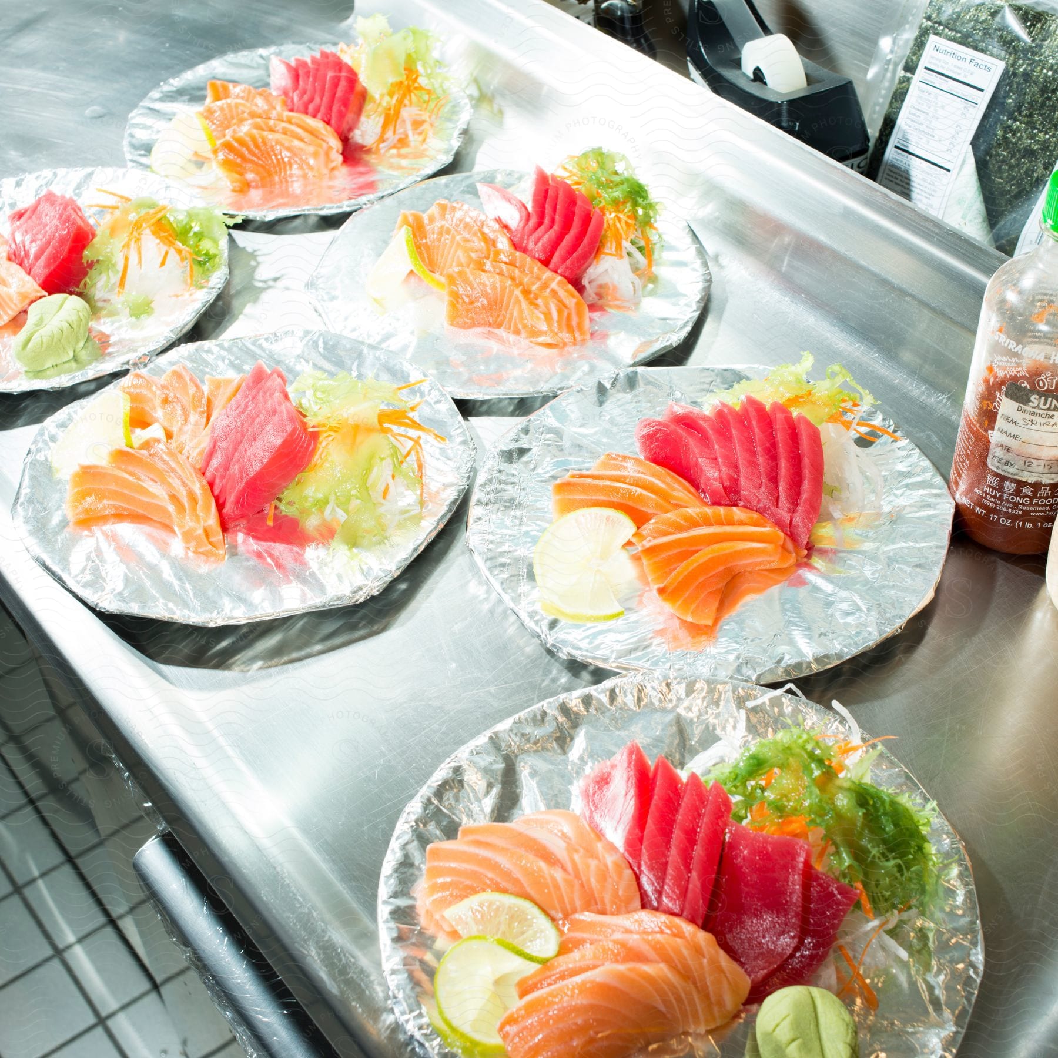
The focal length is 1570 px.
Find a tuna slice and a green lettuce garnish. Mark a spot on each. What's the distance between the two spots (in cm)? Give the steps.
Tuna slice: at (255, 448), depth ≈ 82.4 cm
Green lettuce garnish: at (840, 814), depth ≈ 65.2 cm
Difference across the image ≈ 31.6 cm
Depth difference = 82.4 - 65.2 = 17.2 cm
Total distance = √(difference across the image² + depth difference²) = √(31.6² + 17.2²) = 36.0 cm
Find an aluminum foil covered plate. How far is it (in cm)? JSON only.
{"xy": [763, 625], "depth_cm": 77.0}
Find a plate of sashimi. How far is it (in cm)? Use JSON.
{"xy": [712, 523], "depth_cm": 79.3}
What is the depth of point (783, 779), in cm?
66.3
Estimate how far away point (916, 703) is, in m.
0.754
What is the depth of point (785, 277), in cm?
98.9
